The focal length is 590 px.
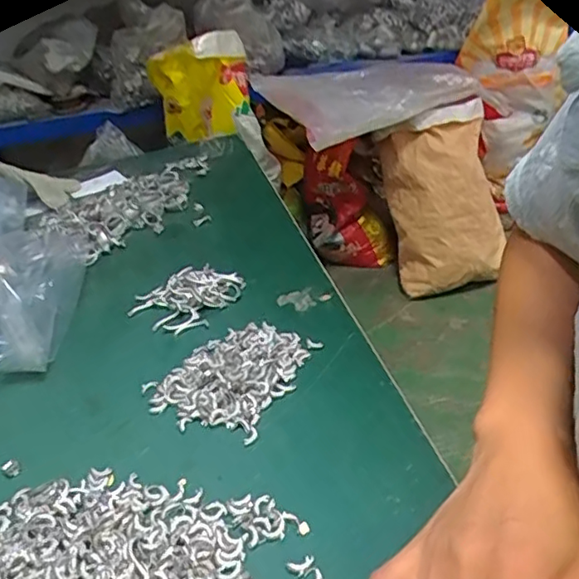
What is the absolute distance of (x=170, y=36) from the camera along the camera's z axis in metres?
1.607

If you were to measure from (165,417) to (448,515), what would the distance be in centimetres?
21.0

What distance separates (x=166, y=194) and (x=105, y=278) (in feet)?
0.529

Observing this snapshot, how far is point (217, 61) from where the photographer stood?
1.526 meters

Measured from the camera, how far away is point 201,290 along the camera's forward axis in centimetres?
52.2

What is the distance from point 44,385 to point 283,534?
0.239 metres

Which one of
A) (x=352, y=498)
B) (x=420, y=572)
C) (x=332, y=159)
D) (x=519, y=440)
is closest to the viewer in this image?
(x=420, y=572)

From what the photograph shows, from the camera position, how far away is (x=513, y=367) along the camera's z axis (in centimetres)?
34.2

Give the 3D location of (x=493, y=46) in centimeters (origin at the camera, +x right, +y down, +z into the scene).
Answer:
(61.5, -73.0, 178.4)

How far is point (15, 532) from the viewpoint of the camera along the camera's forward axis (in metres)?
0.345

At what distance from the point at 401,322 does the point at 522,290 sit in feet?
4.308

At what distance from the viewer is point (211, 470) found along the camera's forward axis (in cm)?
36.8

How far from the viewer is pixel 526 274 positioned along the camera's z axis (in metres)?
0.392

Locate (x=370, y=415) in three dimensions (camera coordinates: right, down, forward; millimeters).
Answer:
(53, 82, 389)

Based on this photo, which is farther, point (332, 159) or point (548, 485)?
point (332, 159)

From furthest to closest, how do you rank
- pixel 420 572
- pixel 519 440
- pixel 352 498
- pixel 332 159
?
1. pixel 332 159
2. pixel 352 498
3. pixel 519 440
4. pixel 420 572

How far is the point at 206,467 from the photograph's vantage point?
1.215ft

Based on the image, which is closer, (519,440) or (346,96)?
(519,440)

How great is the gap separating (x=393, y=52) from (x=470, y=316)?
891 mm

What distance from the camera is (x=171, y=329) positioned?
497 mm

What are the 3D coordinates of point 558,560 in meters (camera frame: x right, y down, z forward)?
(0.110, 0.111, 0.242)

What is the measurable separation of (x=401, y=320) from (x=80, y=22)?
120.6 cm

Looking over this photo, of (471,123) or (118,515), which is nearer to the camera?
(118,515)
